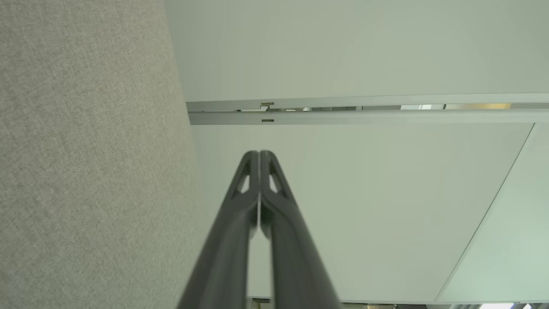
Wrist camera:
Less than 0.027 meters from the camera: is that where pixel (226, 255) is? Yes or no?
No
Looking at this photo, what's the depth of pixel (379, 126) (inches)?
Depth: 30.7 inches.
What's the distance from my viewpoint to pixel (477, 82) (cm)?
70.6 centimeters or so.
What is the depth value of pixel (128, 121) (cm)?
About 24.6 centimeters from the camera.
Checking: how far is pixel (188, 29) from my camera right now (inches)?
24.2 inches or so.
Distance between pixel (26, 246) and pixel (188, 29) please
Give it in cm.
Looks like 59.7 centimeters.
